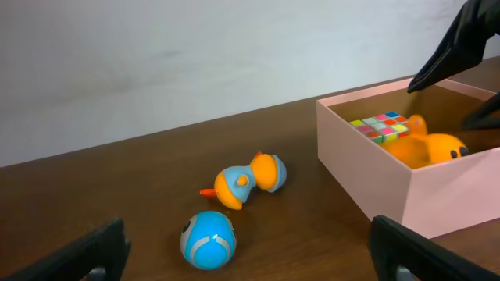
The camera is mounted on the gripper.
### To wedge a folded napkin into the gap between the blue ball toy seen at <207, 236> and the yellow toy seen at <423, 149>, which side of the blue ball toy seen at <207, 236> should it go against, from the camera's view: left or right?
right

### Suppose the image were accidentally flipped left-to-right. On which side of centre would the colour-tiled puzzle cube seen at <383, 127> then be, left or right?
left

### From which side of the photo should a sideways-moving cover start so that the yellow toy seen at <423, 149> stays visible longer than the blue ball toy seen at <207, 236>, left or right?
left

